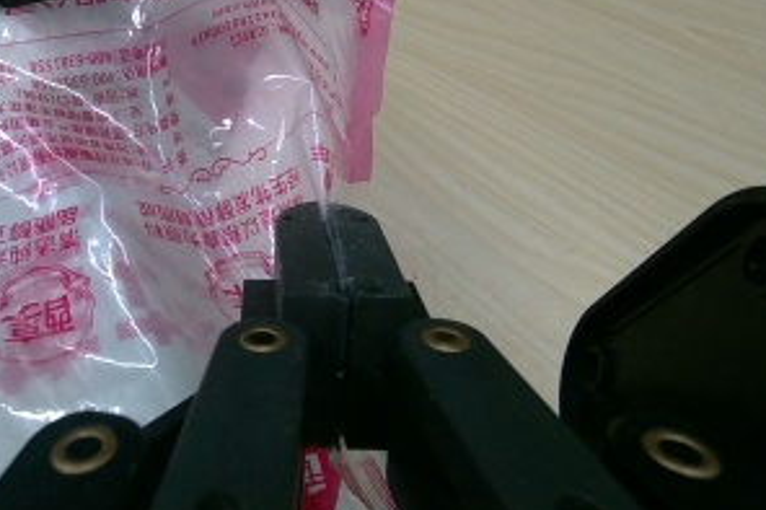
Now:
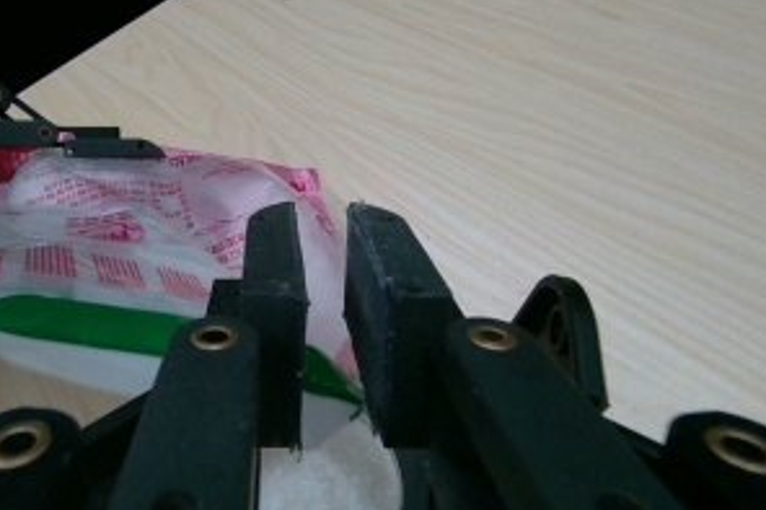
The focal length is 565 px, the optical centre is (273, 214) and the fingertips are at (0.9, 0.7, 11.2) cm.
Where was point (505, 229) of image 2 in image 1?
[551, 179]
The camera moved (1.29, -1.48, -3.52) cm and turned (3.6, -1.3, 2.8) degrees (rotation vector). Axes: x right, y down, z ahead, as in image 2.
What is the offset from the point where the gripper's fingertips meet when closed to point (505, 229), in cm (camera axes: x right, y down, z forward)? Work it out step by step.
Same point in image 1: (551, 179)
Lens distortion: small
With the camera's turn undone = (551, 179) rotated by (-3.6, 1.3, -2.8) degrees = (565, 200)
Disparity in x = 565 - 505 = 60 px
Pixels from centre = 565 - 273 = 292 px
Depth = (focal length * move right - pixels from centre * move ahead) / disparity = (565 * 1.29 - 292 * (-3.52)) / 60 = (728.85 - (-1027.84)) / 60 = 1756.69 / 60 = 29.3 cm
Right of the camera = (x - centre x) * depth / focal length = (505 - 273) * 29.3 / 565 = 12.0 cm
Down from the camera = (y - centre y) * depth / focal length = (229 - 214) * 29.3 / 565 = 0.8 cm
From the fingertips = (right, down, depth) - fingertips = (12.0, 0.8, 29.3) - (0.9, 0.7, 11.2) = (11.1, 0.1, 18.1) cm
Would closing now pinch that exact spot? no
